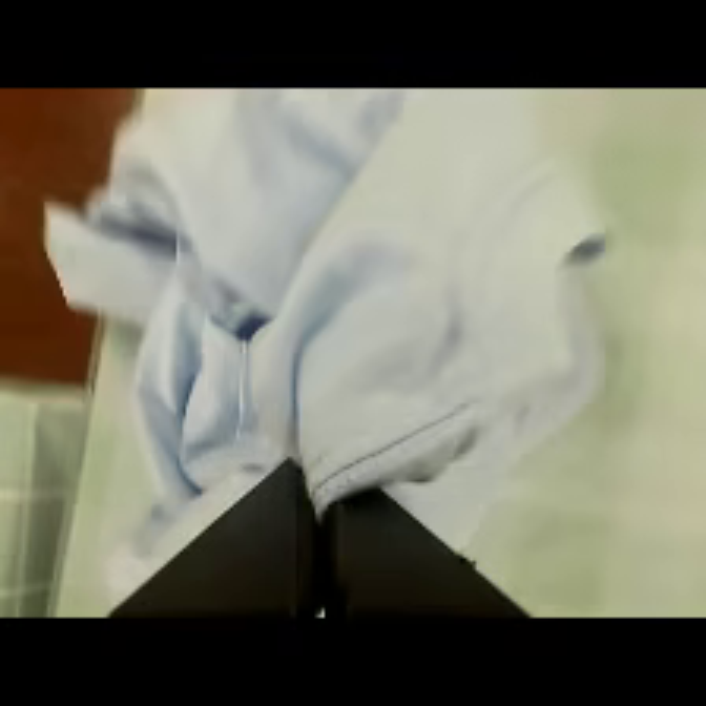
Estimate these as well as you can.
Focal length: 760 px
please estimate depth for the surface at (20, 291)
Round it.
Roughly 41 cm.

